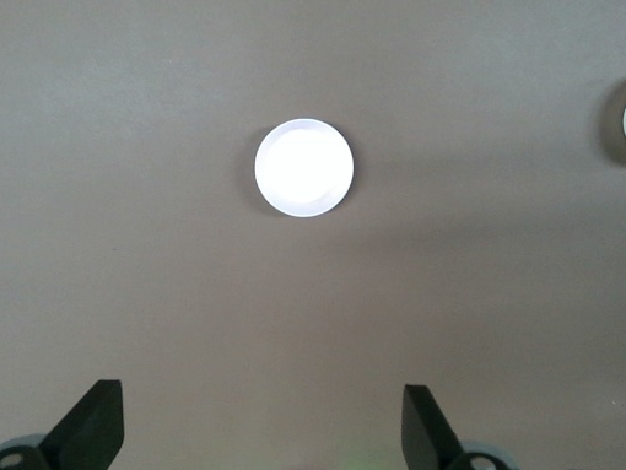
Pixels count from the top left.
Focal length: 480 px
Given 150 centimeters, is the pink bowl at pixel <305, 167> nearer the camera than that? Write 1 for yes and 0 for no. 1
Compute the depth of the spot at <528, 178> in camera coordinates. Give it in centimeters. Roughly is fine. 63 centimeters
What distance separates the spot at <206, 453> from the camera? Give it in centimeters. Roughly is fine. 69 centimeters
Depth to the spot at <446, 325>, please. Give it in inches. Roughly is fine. 26 inches
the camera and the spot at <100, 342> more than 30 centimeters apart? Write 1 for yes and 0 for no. 1
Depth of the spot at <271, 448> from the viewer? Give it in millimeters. 694 millimeters
